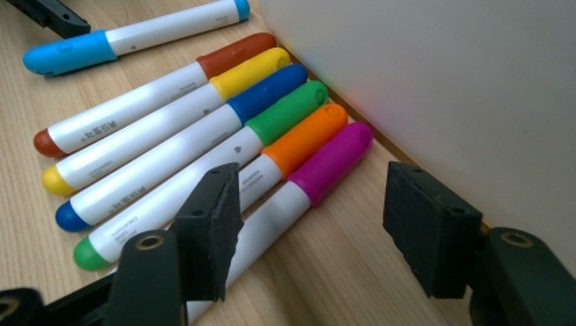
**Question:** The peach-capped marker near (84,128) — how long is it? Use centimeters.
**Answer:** Roughly 13.4 cm.

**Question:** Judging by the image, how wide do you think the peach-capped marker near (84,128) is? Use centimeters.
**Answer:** Roughly 1.4 cm.

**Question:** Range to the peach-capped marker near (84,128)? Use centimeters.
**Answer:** Roughly 14.5 cm.

